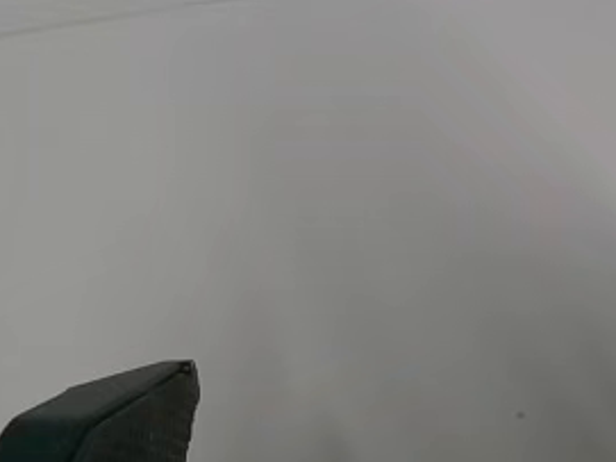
| estimated depth of pixel (594, 278) | 6.7 inches |
| Distance (pixel (319, 351), pixel (578, 130)) | 3.1 inches |
| depth difference (pixel (476, 456) farther than pixel (185, 449)) | 1.9 inches |
